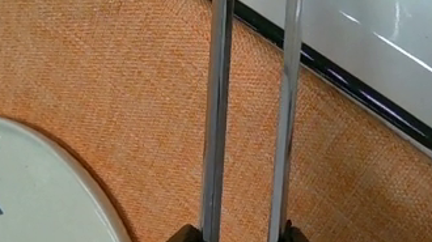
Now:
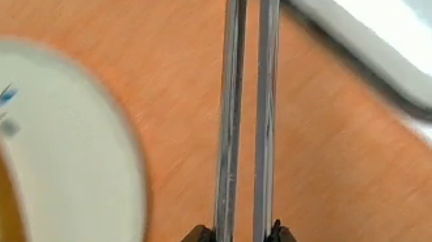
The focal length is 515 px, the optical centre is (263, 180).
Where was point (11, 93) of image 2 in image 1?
out of view
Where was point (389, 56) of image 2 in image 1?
[409, 74]
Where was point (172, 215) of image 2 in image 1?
out of view
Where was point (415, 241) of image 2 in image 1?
out of view
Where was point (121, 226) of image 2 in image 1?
out of view
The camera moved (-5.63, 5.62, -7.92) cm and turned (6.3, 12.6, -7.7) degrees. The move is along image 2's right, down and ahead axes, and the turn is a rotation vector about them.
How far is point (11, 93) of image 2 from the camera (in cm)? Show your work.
In image 1: out of view, so can't triangulate
Depth by eye ≈ 33.4 cm
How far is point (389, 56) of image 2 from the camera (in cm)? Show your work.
In image 1: (409, 74)
Lens distortion: small
Without the rotation = (409, 74) rotated by (-6.3, -12.6, 7.7) degrees = (299, 147)
Parallax in y = 147 − 56 = 91 px
Pixels from centre = 147 − 180 = -33 px
Depth = (focal length × move down − pixels from centre × move ahead) / parallax = (515 × 5.62 − (-33) × (-7.92)) / 91 = (2894.3 − 261.36) / 91 = 2632.94 / 91 = 28.9 cm
